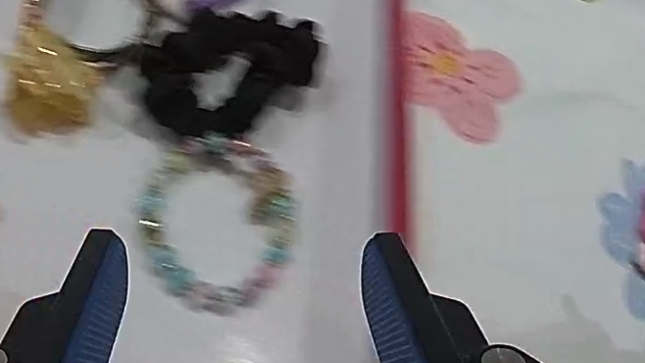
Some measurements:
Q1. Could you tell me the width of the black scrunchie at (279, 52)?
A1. About 7.3 centimeters across.

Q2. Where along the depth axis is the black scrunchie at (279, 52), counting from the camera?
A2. About 24.9 centimeters.

